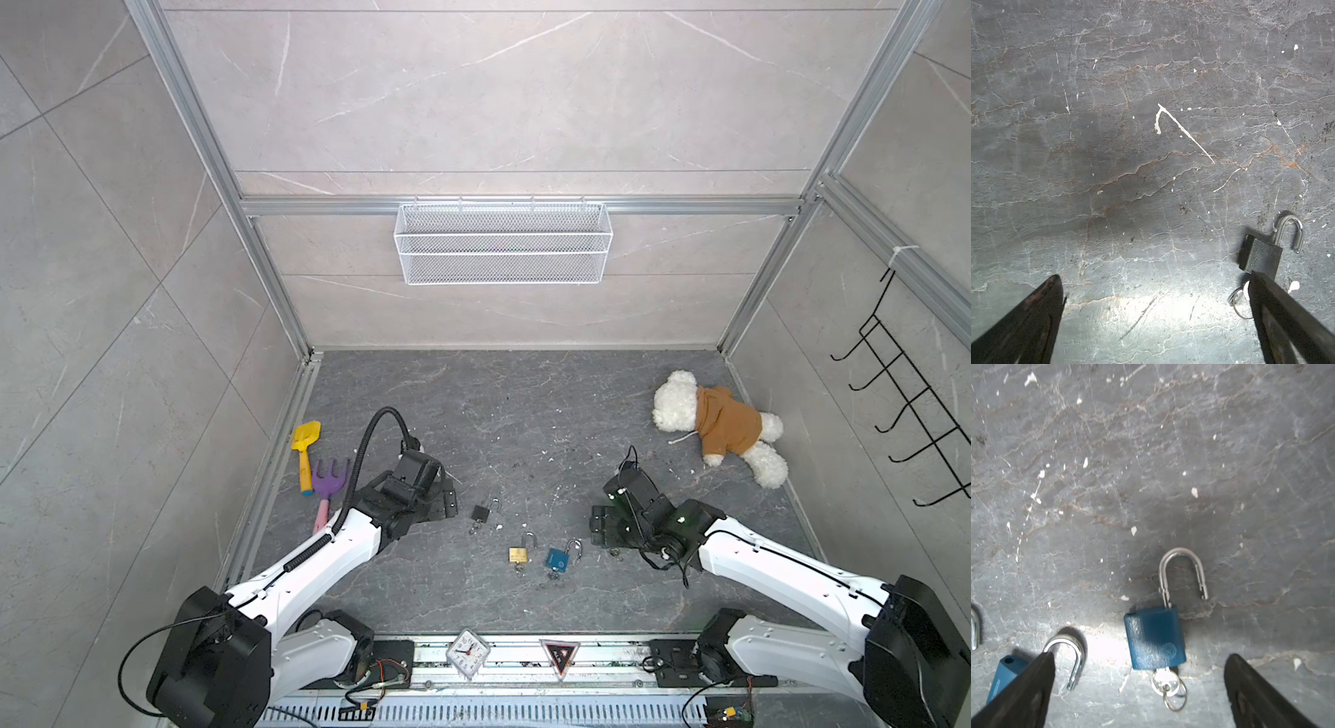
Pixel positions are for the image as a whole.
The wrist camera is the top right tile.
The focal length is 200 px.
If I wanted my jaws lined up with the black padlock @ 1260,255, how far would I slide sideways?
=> Right by 8.6 centimetres.
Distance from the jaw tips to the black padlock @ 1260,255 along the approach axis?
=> 6.0 centimetres.
